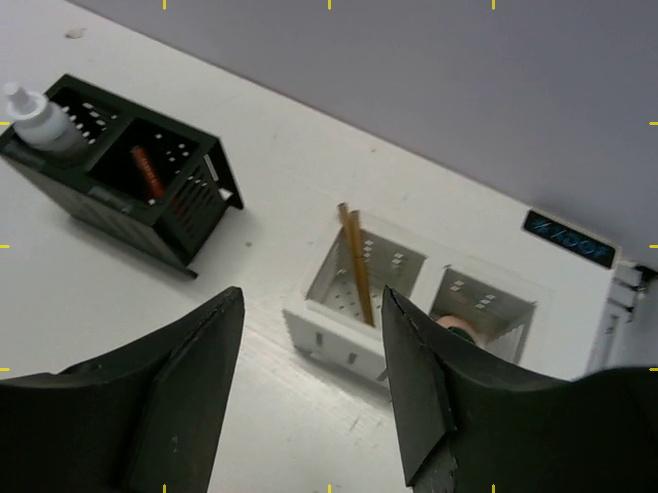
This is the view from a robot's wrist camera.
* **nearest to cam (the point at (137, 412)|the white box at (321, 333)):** the point at (137, 412)
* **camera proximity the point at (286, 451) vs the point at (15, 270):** the point at (286, 451)
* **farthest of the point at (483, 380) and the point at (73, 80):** the point at (73, 80)
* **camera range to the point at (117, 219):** 37.3 centimeters
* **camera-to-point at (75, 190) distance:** 35.7 centimeters
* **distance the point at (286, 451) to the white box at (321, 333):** 14.8 centimeters
